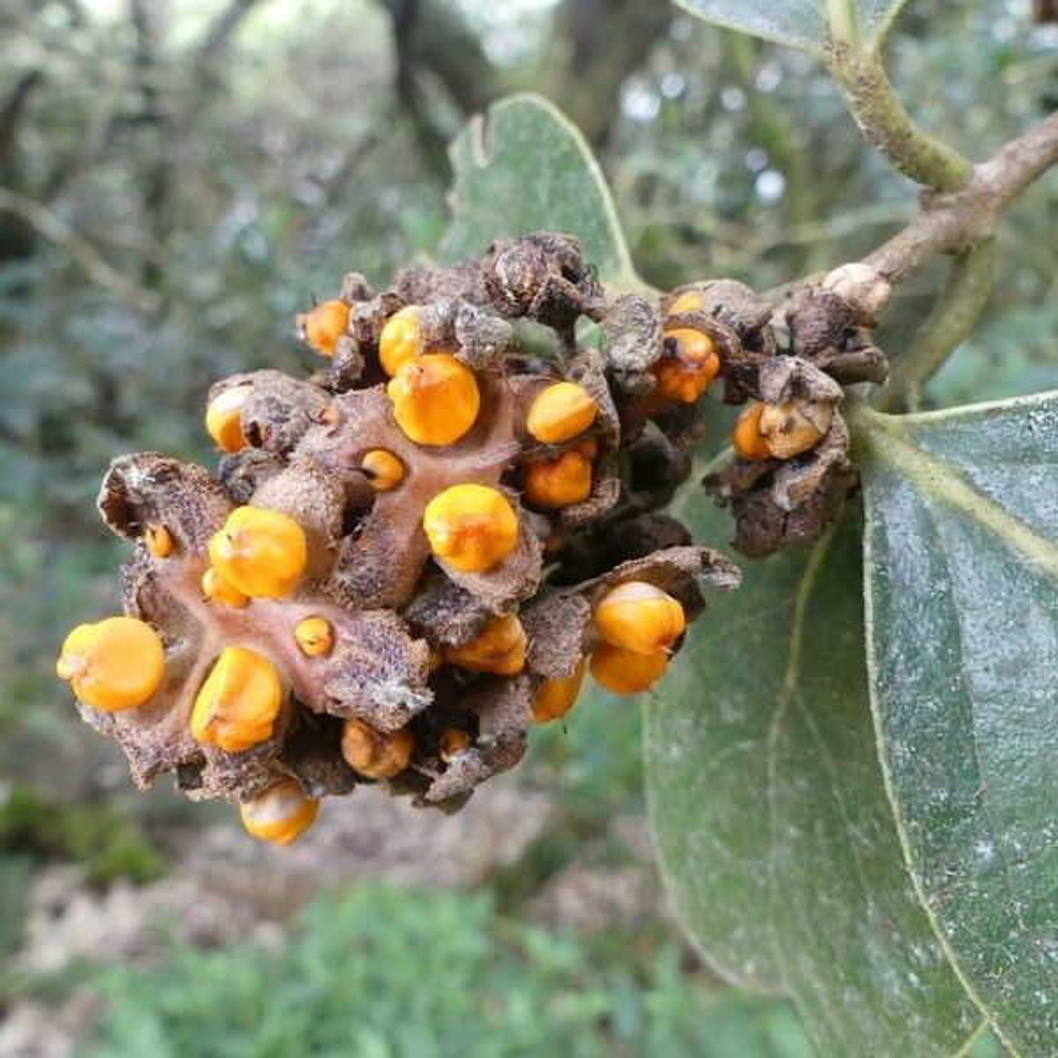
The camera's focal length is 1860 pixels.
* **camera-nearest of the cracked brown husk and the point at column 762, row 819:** the cracked brown husk
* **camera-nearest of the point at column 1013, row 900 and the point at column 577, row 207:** the point at column 1013, row 900
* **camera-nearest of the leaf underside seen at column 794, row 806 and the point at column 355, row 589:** the point at column 355, row 589
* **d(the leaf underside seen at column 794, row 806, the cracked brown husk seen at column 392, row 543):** 5.0 centimetres
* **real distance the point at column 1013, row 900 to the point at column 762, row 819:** 3.6 centimetres
